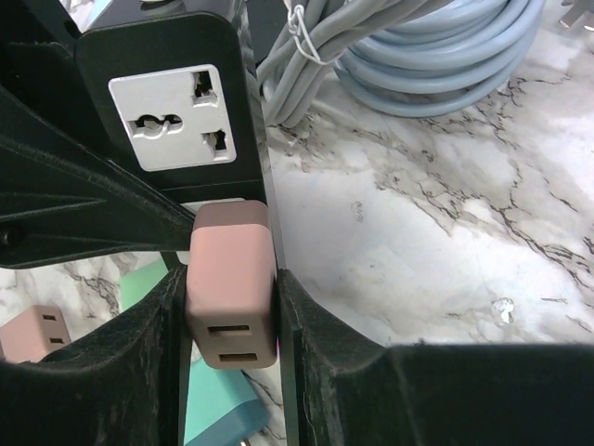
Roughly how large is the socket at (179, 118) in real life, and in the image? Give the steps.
Physical size ~ 3.3 cm
Endpoints: (124, 127), (226, 111)
Size in pixels = sqrt((226 - 124)**2 + (127 - 111)**2) = 103 px
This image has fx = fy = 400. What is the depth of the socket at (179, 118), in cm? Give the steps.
Depth = focal length * physical size / size in pixels = 400 * 3.3 / 103 = 12.8 cm
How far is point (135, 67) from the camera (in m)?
0.115
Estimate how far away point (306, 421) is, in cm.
7.6
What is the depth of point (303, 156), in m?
0.251
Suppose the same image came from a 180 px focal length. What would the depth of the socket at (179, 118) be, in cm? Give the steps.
Depth = focal length * physical size / size in pixels = 180 * 3.3 / 103 = 5.8 cm
